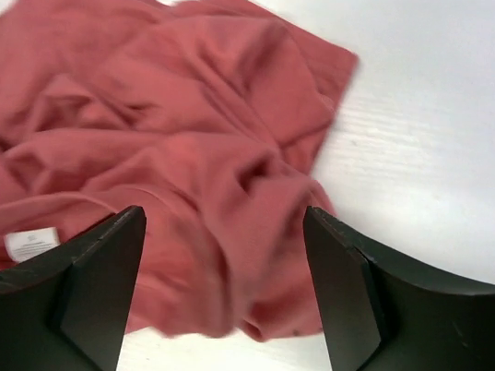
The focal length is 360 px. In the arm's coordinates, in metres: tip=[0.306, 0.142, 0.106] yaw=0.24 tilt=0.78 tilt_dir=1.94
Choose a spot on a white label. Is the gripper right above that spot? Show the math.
White label: at (24, 245)
Where the gripper would land: (234, 197)
Error right in the picture ≈ -0.115 m
Error up in the picture ≈ -0.027 m
Picture right, in the arm's axes = (cos(yaw), sin(yaw)) = (cos(0.24), sin(0.24)) = (0.971, 0.238)
Picture up, in the arm's axes = (-sin(yaw), cos(yaw)) = (-0.238, 0.971)
Move = error right * picture right + error up * picture up = -0.115 * (0.971, 0.238) + (-0.027) * (-0.238, 0.971) = (-0.105, -0.054) m
Goal = tip + move = (0.306, 0.142) + (-0.105, -0.054) = (0.201, 0.088) m
Distance to move = sqrt((-0.105)^2 + (-0.054)^2) = 0.118 m
Lined up (within 0.02 m)? 0.118 >= 0.02, so no
